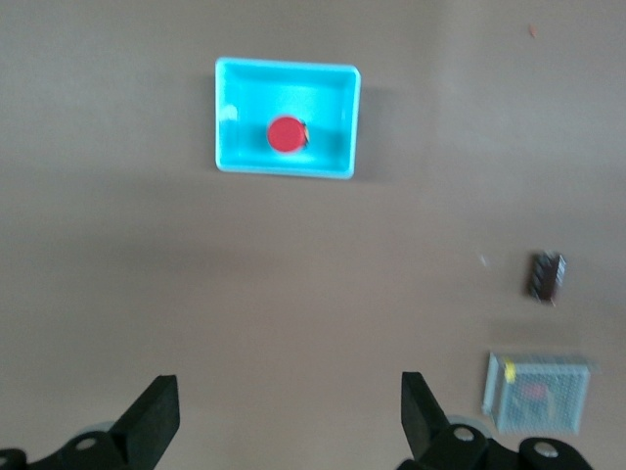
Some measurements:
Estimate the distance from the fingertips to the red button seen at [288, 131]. It's 0.276 m.
